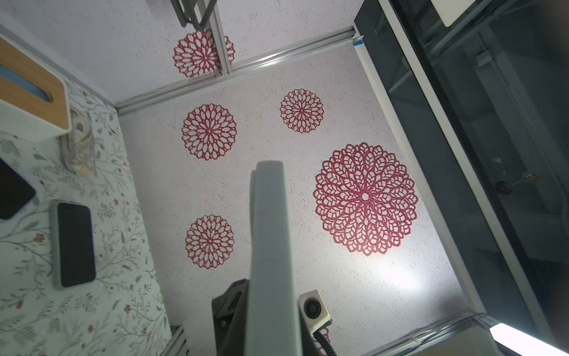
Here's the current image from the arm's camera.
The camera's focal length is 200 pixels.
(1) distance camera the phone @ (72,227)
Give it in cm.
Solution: 38.3
